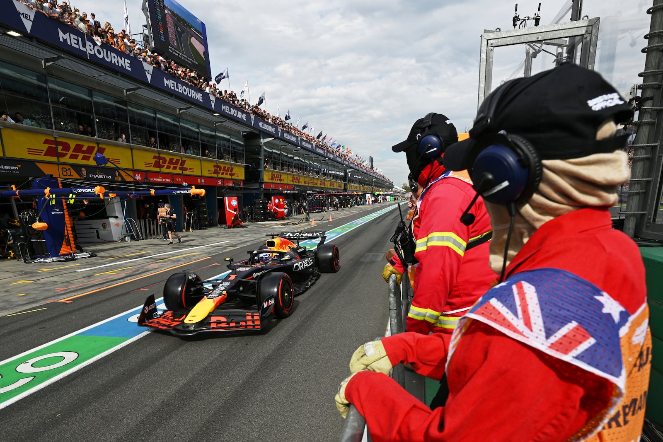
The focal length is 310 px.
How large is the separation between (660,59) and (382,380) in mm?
3053

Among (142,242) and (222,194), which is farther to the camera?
(222,194)

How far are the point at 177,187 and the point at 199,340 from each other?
1741cm

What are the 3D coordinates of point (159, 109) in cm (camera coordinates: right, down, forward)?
(-1003, -647, 1780)

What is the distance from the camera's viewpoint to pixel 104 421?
2.68 meters

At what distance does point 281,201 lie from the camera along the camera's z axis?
89.7 ft

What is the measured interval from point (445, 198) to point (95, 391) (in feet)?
12.5

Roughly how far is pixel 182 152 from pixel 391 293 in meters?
20.1

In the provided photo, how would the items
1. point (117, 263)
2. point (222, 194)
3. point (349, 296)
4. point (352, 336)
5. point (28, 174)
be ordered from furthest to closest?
point (222, 194) > point (28, 174) > point (117, 263) > point (349, 296) > point (352, 336)

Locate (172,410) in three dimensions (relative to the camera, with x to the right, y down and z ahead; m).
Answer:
(-1.45, 1.73, 2.78)

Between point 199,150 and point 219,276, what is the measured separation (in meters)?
16.0

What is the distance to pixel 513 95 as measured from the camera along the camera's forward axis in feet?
2.49

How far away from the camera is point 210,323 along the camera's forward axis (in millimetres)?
4078

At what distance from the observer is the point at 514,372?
588mm

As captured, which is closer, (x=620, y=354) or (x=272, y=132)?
(x=620, y=354)

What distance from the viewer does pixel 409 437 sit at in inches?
31.4

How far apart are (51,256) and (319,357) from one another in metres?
11.1

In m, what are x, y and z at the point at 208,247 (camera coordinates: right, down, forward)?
(-5.03, 1.07, 12.46)

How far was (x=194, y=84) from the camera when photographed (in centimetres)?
2081

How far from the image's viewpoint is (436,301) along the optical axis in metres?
1.54

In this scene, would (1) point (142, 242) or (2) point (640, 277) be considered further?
(1) point (142, 242)

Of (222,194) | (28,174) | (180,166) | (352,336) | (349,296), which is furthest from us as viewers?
(222,194)

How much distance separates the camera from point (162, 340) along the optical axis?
4145 mm
